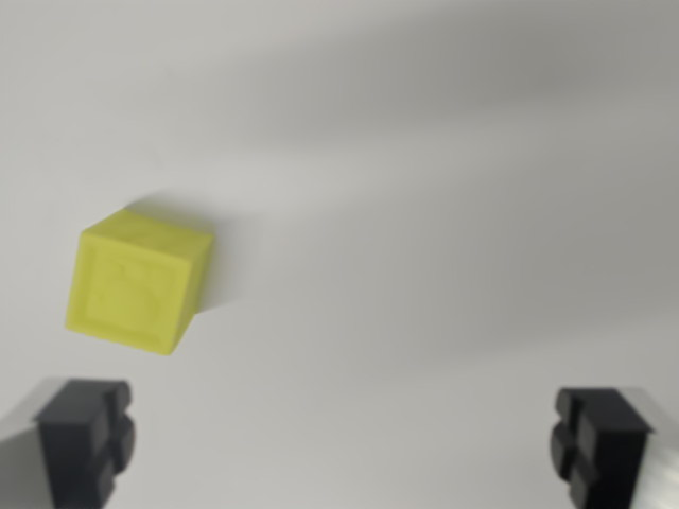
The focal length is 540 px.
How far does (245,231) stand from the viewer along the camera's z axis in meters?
0.316

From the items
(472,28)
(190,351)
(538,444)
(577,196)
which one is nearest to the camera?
(472,28)

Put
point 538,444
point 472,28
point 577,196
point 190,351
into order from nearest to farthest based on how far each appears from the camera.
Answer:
point 472,28
point 577,196
point 190,351
point 538,444

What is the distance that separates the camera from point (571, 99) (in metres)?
0.298

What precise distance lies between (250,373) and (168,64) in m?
0.188

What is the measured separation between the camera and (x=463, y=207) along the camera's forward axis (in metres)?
0.314

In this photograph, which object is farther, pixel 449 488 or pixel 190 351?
pixel 449 488

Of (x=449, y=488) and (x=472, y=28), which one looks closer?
(x=472, y=28)

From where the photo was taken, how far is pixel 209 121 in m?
0.298

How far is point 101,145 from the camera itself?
0.300 metres

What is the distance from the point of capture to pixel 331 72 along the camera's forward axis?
291mm

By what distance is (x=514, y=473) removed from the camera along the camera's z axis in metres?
0.364

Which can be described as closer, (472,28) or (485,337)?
(472,28)

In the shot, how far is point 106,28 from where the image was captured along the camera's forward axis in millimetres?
283

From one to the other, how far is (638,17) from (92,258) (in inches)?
12.14

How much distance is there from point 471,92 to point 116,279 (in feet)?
0.693

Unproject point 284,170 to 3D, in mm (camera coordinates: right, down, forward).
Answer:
(-36, -49, 306)

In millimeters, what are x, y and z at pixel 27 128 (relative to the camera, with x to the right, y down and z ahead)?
(-176, -70, 297)

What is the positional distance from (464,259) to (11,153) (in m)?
0.264

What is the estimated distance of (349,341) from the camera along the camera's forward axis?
33.6cm

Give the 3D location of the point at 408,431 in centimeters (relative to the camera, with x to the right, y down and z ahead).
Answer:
(4.0, 11.5, 35.4)

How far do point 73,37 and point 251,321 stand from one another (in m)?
0.183

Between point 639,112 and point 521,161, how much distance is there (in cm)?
6.8
